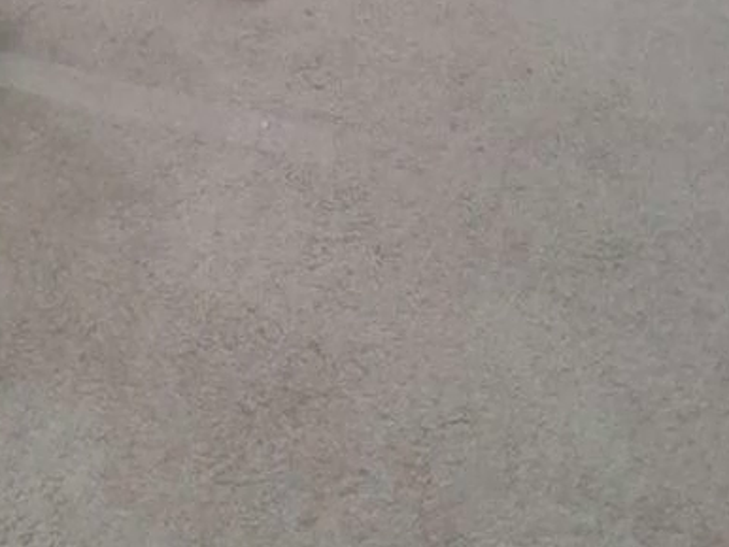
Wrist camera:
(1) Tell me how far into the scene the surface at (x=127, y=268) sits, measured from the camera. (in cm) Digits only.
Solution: 64.5
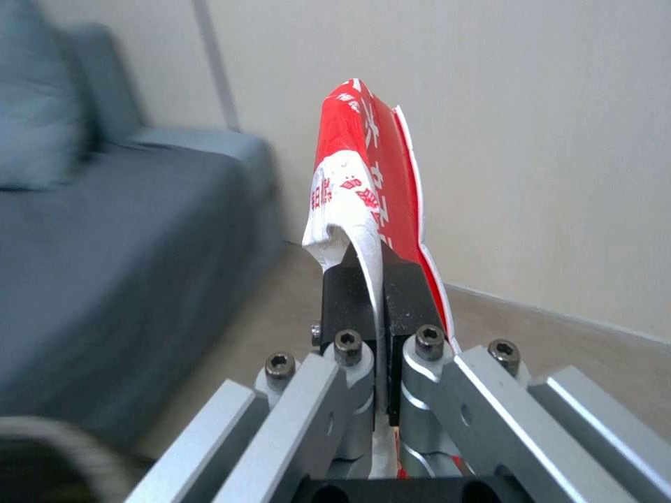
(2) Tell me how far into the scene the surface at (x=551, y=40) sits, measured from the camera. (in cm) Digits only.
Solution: 50.3
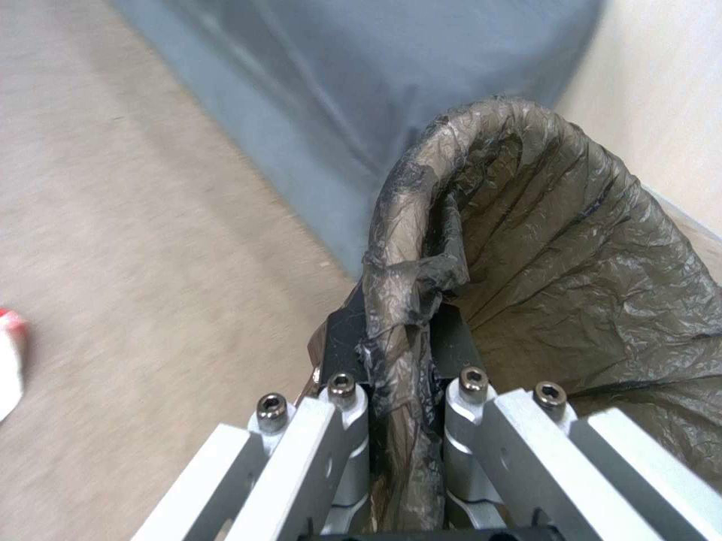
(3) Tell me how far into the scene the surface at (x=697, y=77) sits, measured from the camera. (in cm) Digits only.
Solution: 78.4
